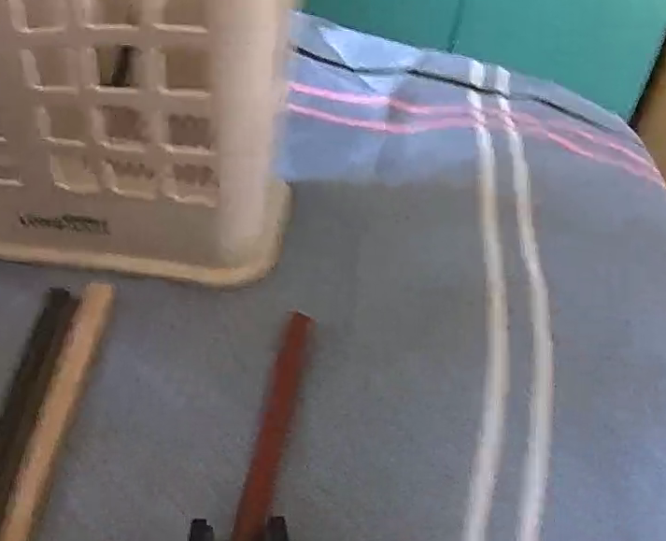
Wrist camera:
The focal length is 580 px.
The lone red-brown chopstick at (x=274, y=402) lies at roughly one hundred forty-one millimetres from the camera.
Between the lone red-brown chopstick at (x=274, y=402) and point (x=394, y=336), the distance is forty-one millimetres.
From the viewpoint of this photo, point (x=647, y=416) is one hundred forty-six millimetres away.
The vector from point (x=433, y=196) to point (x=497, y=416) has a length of ninety millimetres.
